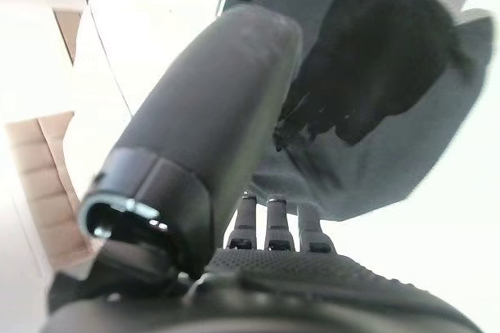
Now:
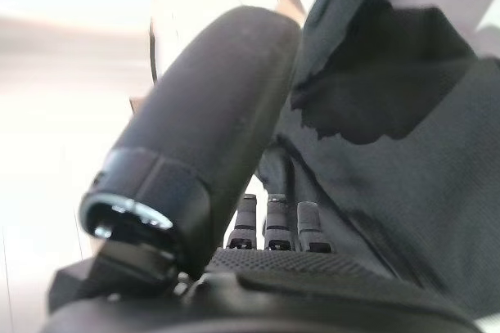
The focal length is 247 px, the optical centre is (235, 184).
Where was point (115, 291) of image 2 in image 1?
on the gripper
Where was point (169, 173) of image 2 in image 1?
on the gripper
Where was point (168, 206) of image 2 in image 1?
on the gripper
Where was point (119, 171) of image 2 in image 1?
on the gripper
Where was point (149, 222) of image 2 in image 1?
on the gripper
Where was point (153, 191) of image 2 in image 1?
on the gripper
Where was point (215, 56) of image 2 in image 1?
on the gripper
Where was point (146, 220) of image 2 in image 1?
on the gripper
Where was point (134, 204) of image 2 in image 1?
on the gripper
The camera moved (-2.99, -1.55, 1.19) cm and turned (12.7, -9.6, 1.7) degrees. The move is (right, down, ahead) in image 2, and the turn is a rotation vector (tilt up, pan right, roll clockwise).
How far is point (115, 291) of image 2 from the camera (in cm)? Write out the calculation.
Same point in image 1: it moves with the camera, so can't triangulate
Depth ≈ 5.0 cm
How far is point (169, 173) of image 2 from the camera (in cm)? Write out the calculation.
Same point in image 1: it moves with the camera, so can't triangulate
Depth ≈ 4.9 cm
